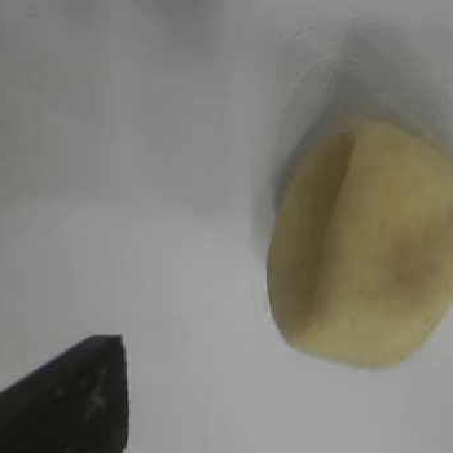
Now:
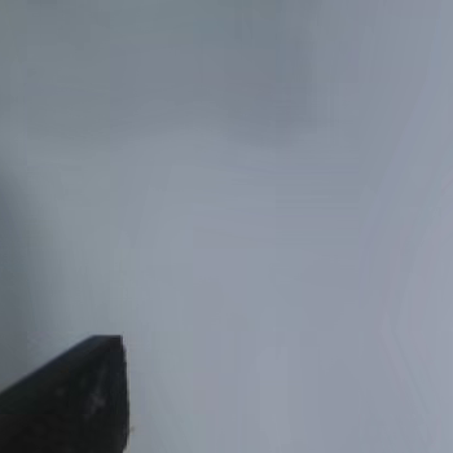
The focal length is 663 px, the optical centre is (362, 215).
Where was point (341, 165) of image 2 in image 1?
out of view
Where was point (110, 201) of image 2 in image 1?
out of view
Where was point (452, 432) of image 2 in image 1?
out of view
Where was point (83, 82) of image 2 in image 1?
out of view
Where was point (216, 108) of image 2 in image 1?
out of view
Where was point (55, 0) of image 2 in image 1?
out of view
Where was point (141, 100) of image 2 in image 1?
out of view
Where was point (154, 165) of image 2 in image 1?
out of view
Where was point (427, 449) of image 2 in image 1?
out of view
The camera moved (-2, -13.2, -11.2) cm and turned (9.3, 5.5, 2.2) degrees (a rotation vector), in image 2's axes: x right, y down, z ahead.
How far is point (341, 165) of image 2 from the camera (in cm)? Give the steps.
Same point in image 1: out of view, so can't triangulate
Depth ≈ 27.9 cm
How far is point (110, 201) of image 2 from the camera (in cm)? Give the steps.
Same point in image 1: out of view, so can't triangulate
Depth ≈ 27.7 cm
